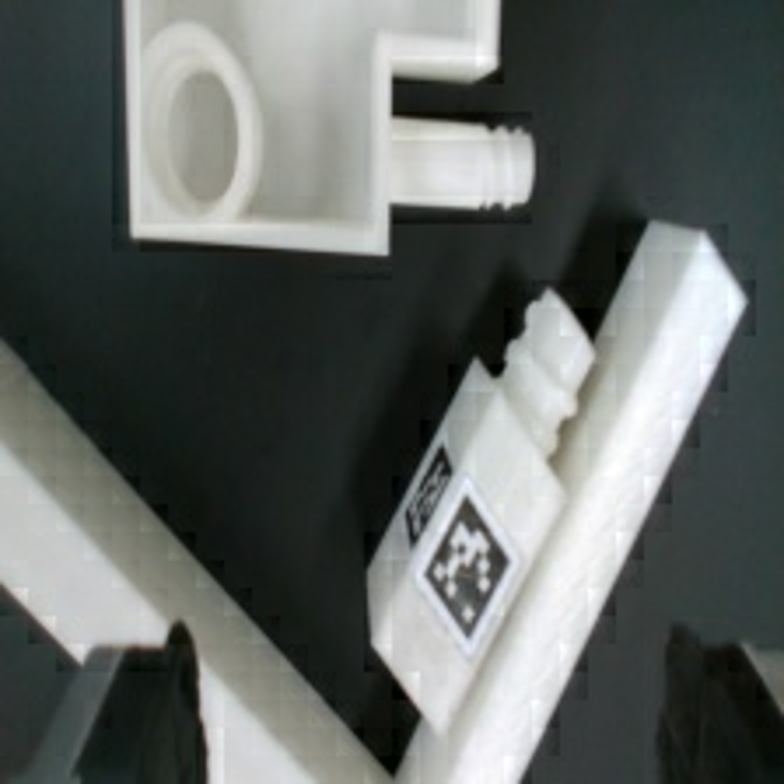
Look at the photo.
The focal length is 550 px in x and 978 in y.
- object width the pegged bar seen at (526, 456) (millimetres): 46
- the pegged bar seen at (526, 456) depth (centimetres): 17.2
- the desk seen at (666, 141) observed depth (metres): 0.197
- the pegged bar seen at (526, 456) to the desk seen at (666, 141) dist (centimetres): 8.6
